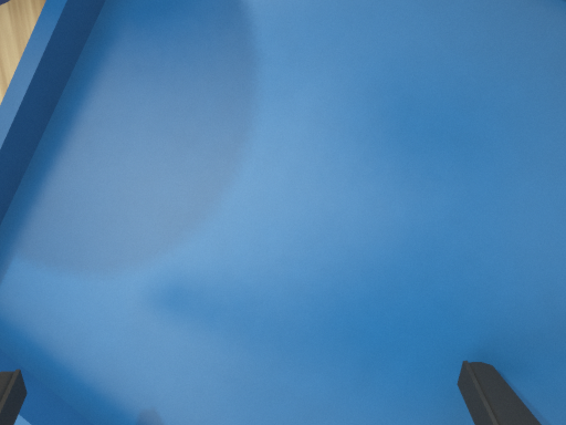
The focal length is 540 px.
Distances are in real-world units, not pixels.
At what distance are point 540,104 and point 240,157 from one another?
6.4cm

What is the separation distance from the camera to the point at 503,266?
0.378ft

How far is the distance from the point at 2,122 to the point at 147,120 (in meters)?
0.034

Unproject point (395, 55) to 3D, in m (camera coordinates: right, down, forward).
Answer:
(0.024, -0.033, 0.114)

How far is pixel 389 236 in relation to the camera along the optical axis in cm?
12.0

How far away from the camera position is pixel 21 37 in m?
0.138

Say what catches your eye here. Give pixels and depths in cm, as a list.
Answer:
- tray (296, 198): 12.4 cm

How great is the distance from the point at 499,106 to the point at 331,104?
1.34 inches

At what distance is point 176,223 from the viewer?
13.2 cm

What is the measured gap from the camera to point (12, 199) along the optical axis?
143 millimetres

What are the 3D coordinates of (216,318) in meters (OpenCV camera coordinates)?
(-0.016, 0.026, 0.133)

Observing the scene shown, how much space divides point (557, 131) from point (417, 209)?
3.1cm

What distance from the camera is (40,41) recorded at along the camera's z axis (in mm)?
119

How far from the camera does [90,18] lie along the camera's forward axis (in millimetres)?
127

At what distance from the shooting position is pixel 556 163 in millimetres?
110
